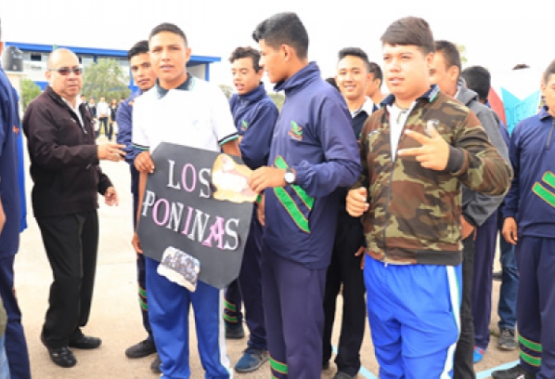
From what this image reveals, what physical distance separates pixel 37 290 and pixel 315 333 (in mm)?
3434

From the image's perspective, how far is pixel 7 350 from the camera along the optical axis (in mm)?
2680

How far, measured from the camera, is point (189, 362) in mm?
3456

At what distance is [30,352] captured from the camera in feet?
11.6

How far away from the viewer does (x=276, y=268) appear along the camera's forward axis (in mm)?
2611

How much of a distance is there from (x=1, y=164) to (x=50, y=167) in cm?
59

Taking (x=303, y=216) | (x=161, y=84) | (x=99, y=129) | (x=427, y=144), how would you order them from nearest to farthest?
(x=427, y=144) → (x=303, y=216) → (x=161, y=84) → (x=99, y=129)

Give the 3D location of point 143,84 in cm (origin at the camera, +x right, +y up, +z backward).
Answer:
(-116, 90, -391)

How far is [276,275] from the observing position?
263 centimetres

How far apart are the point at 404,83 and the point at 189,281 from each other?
64.6 inches

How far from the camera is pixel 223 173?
8.34ft

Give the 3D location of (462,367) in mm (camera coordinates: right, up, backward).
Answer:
(1098, -1054, -2713)

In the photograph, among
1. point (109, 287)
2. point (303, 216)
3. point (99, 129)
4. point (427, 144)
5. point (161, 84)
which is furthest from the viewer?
point (99, 129)

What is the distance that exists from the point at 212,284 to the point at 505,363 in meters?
2.43

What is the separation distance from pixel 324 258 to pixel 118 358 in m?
2.01

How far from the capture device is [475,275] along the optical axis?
134 inches

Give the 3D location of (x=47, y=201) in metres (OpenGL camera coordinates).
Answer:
(-1.65, -0.08, -3.24)

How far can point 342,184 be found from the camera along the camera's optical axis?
2.25 meters

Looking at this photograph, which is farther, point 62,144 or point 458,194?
point 62,144

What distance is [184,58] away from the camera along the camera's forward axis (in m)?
2.92

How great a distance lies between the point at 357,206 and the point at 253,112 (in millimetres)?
1791

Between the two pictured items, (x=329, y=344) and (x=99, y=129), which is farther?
(x=99, y=129)

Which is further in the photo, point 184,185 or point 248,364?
point 248,364
